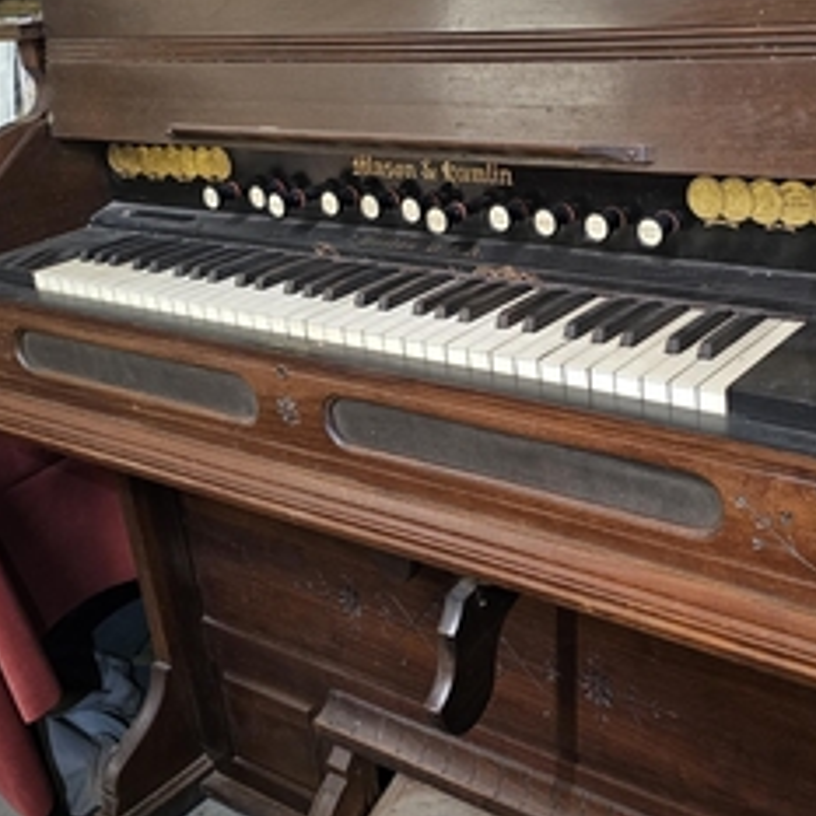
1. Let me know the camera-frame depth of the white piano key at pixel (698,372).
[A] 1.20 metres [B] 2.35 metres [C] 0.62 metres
[A] 1.20 metres
